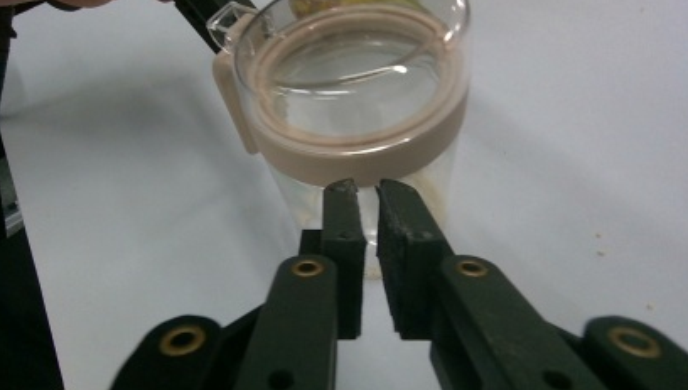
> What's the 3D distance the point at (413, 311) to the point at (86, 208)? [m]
0.246 m
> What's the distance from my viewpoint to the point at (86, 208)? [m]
0.238 m
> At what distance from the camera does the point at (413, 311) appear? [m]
0.077 m
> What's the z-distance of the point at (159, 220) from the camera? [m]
0.223 m
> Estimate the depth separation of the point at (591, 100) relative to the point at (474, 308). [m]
0.166 m
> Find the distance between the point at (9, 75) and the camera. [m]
0.347 m
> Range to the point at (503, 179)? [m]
0.203 m
